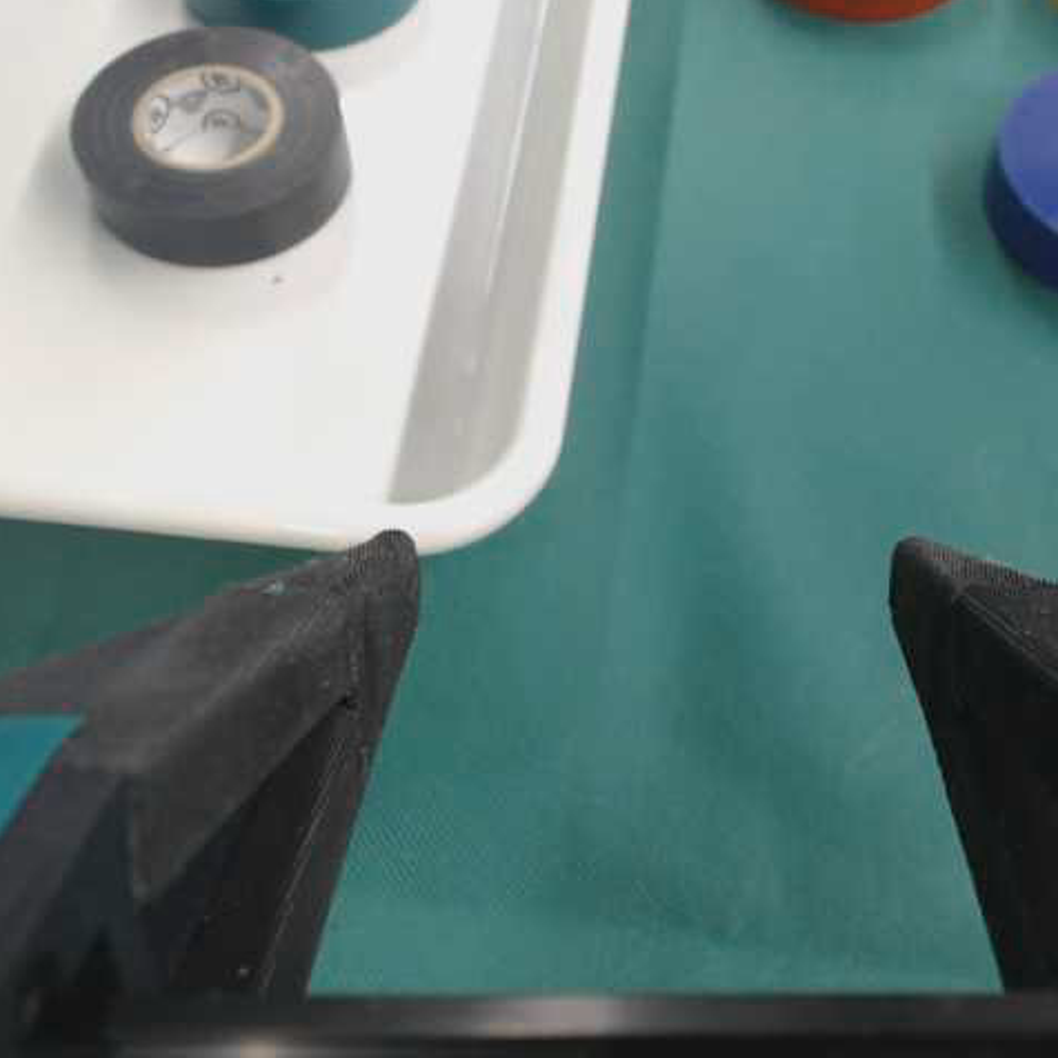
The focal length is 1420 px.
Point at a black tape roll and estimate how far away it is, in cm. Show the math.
Location: (210, 134)
Opposite edges: (83, 172), (340, 121)
Size in pixels = √((340 - 83)² + (172 - 121)²) = 262 px
True size ≈ 6.4 cm
Depth = focal length · true size / size in pixels = 1420 · 6.4 / 262 = 34.7 cm
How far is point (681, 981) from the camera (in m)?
0.277
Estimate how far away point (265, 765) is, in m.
0.119
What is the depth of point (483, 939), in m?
0.279
